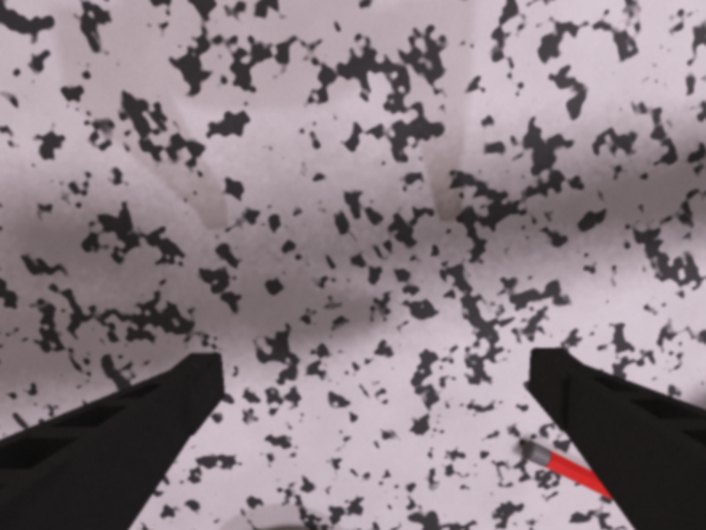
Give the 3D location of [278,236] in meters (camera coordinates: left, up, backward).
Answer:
(0.034, 0.013, -0.192)

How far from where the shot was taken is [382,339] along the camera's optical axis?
7.86 inches

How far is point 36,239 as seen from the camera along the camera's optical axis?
195mm

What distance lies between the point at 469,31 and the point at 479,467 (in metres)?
0.21

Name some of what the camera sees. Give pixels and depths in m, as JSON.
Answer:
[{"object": "pencil", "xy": [563, 467], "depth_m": 0.200}]

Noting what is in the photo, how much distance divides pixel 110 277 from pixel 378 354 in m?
0.13

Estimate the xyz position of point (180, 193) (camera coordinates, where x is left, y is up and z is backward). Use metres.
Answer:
(0.078, 0.032, -0.189)

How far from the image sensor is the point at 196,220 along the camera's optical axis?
191mm

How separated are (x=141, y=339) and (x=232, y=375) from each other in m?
0.05

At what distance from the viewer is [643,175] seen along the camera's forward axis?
0.18 metres

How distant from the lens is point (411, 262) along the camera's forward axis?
0.631ft

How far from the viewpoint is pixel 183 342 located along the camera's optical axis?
202mm

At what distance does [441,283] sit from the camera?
194 millimetres

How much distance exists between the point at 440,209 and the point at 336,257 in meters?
0.05

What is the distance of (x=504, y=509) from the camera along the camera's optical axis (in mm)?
216
